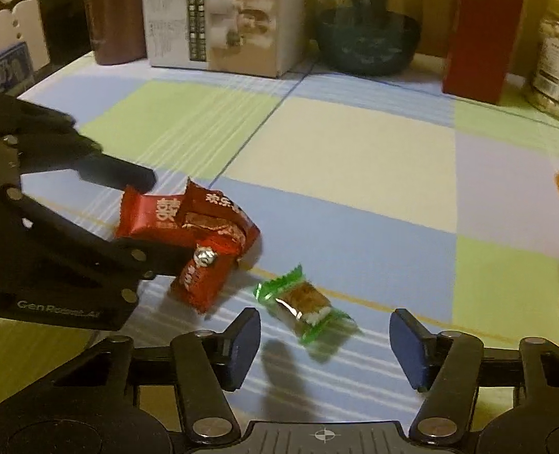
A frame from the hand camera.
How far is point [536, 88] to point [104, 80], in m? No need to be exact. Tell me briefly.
The 3D distance between point [536, 88] and point [104, 80] comes to 0.53 metres.
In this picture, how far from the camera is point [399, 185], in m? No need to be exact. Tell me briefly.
The distance between the lens and point [399, 185] is 0.26 metres.
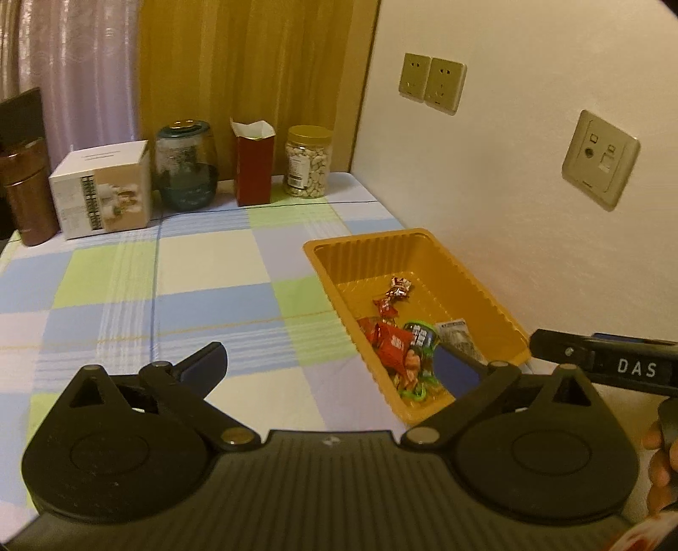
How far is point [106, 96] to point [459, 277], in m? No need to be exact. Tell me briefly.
The 3D distance between point [106, 96] and point [459, 277] comes to 1.54 metres.
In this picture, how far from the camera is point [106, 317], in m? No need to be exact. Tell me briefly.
The distance between the lens and point [106, 317] is 0.35 metres.
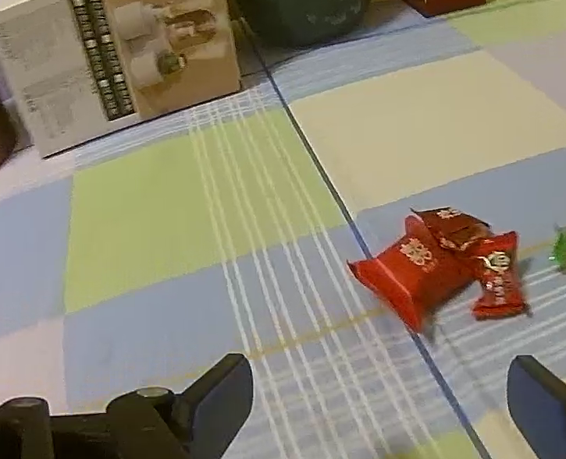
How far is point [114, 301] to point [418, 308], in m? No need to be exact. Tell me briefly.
The 3D distance between point [114, 301] and point [418, 308] comes to 0.17 metres.
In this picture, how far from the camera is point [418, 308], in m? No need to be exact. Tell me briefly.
The distance between the lens and point [418, 308] is 0.26 metres.
